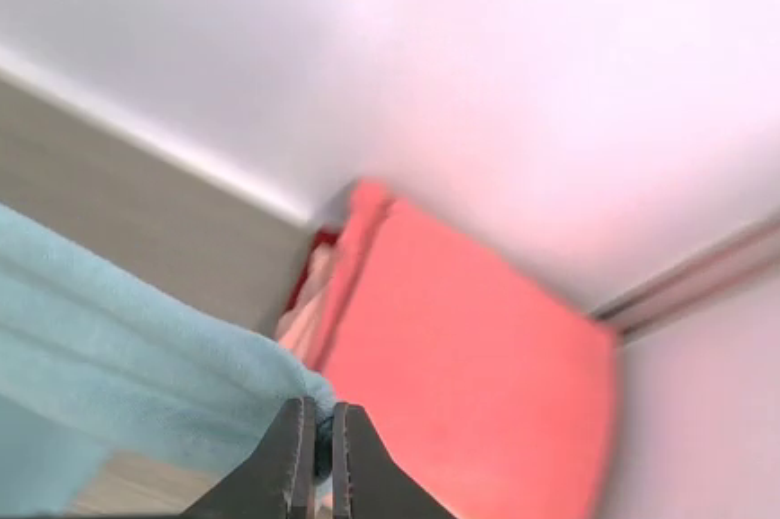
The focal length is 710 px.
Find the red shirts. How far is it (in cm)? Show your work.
Location: (482, 372)
Edges: (325, 283), (605, 472)
Size in the image = sqrt((605 - 325)^2 + (472 - 283)^2) = 338 px
Actual size: about 25.8 cm
Distance = focal length * actual size / size in the image = 710 * 25.8 / 338 = 54.2 cm
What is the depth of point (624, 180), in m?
0.509
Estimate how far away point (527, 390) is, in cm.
53.6
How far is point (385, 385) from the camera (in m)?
0.495
